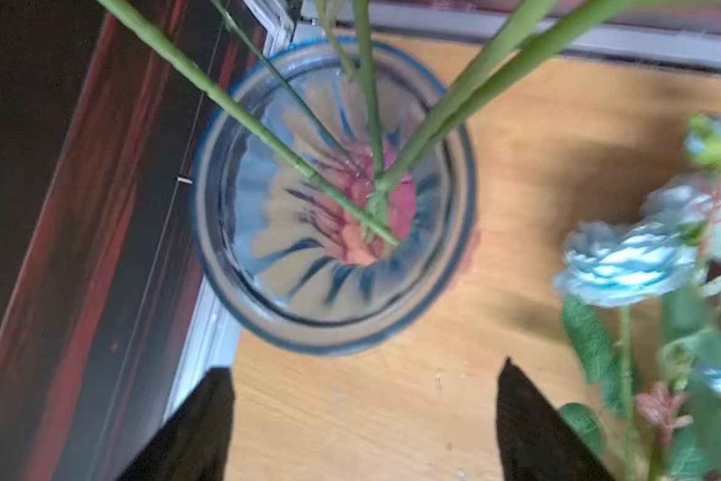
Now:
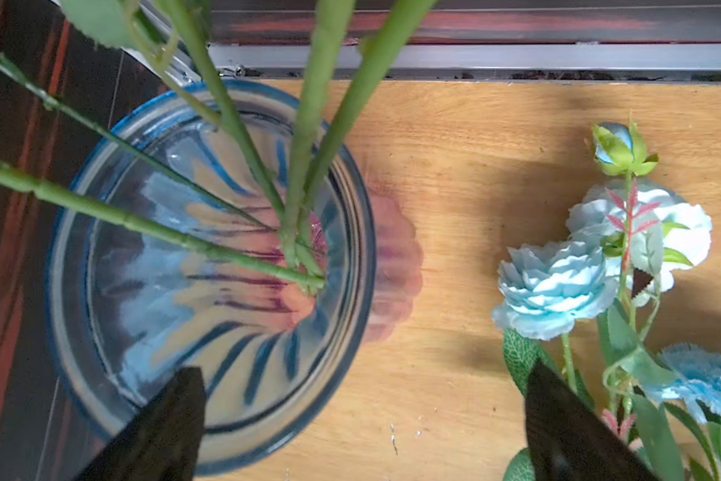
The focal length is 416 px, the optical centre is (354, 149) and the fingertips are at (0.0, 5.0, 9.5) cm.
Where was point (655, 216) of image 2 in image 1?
out of view
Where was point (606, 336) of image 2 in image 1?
[670, 314]
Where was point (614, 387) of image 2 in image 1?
[672, 363]
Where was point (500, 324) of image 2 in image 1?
[561, 289]
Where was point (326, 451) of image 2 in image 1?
[375, 375]
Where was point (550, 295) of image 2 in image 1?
[619, 266]
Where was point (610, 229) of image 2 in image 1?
[691, 216]
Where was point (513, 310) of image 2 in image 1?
[576, 278]
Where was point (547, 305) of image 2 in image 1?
[615, 276]
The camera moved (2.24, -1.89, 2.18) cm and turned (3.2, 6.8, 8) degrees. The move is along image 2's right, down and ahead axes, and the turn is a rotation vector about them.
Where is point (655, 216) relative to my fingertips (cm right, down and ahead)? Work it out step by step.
In image 1: out of view, so can't triangulate
Depth by eye ≈ 23.6 cm
Right of the camera ≈ 17.1 cm
Down from the camera ≈ 3.5 cm
Offset = (right, down, depth) - fingertips = (17.1, 3.5, 23.6) - (0.0, 5.0, 9.5) = (17.1, -1.5, 14.1) cm
Between the fingers? no
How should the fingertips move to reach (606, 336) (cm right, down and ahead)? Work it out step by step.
In image 1: (670, 314)
Lens distortion: small
Without the rotation = (670, 314) rotated by (-3.2, -6.8, -8) degrees = (623, 287)
Shift in y = 287 - 336 = -49 px
Pixels from centre = 287 - 149 = 138 px
Depth = (focal length × move down - pixels from centre × move ahead) / shift = (416 × (-1.89) - 138 × 2.18) / (-49) = (-786.24 - 300.84) / (-49) = -1087.08 / (-49) = 22.2 cm
Right of the camera ≈ 13.4 cm
Down from the camera ≈ 9.3 cm
Offset = (right, down, depth) - fingertips = (13.4, 9.3, 22.2) - (0.0, 5.0, 9.5) = (13.4, 4.3, 12.7) cm
Between the fingers? no
